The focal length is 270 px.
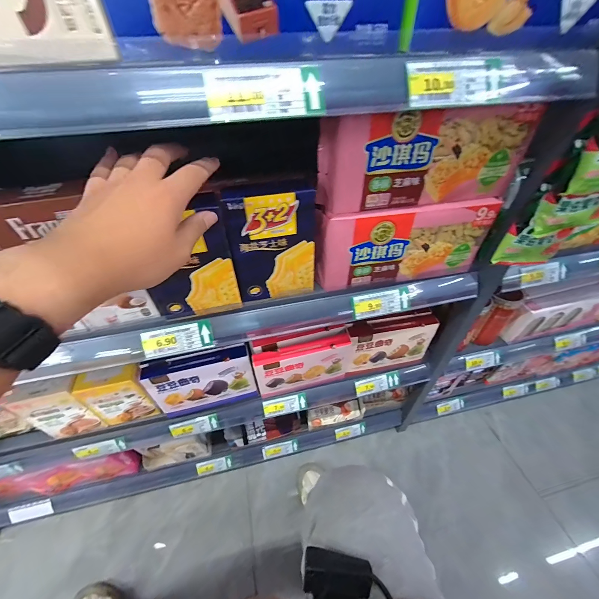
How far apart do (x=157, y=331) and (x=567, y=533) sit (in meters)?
1.190

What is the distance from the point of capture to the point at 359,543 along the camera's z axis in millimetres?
312

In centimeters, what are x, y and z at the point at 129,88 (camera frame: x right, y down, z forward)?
(-13.3, -16.4, 21.3)

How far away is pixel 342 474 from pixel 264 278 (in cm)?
28.5

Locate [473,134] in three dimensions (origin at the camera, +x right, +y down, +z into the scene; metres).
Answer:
(0.201, -0.190, 0.314)

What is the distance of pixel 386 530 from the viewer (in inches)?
12.85

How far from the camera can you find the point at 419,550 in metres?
0.339

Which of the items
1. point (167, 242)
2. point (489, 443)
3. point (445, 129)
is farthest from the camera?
point (489, 443)

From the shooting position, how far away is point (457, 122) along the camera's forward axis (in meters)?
0.304

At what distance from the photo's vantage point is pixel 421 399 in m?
0.813

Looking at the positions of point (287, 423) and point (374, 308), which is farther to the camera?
point (287, 423)

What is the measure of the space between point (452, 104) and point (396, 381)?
0.539 metres

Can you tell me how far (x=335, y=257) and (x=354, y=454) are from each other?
69.5 cm

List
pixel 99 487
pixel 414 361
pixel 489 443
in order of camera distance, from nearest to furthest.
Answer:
pixel 414 361 → pixel 99 487 → pixel 489 443

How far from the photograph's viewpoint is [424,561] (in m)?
0.332

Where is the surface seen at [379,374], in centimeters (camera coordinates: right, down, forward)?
(18.4, 17.1, 62.4)

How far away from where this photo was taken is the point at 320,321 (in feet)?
1.464

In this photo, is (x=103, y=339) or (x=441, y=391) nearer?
(x=103, y=339)

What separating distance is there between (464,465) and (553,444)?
0.382 metres

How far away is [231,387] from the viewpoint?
0.543 metres

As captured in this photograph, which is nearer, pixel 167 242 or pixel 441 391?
pixel 167 242

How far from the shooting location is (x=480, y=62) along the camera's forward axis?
24.8 cm

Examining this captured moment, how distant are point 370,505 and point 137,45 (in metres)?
0.511
